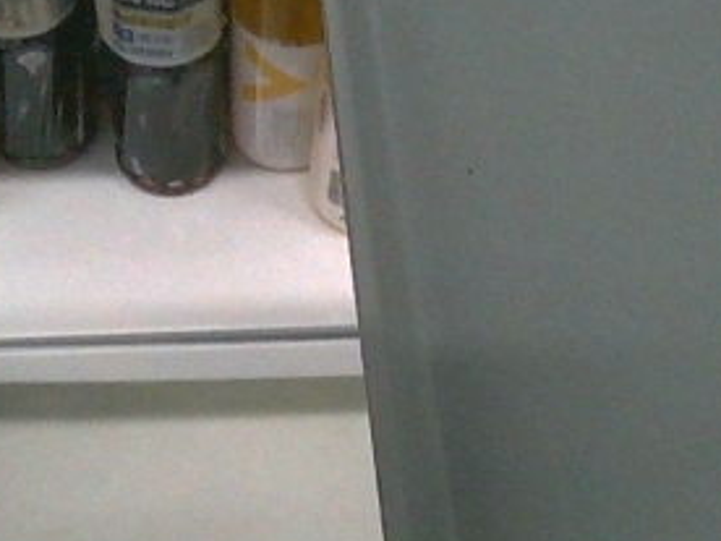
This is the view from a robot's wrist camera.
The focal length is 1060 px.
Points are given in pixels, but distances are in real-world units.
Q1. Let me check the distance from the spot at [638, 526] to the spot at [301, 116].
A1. 19.4 in

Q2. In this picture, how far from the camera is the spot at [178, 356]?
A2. 22.4 in

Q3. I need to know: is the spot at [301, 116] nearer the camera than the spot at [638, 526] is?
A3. no

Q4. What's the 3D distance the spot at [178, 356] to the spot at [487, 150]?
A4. 17.7 in

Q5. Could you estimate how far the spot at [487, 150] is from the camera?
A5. 5.4 in

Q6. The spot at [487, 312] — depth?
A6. 4.9 in

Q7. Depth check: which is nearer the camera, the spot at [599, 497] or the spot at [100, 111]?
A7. the spot at [599, 497]

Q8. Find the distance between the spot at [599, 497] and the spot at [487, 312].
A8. 1.0 in

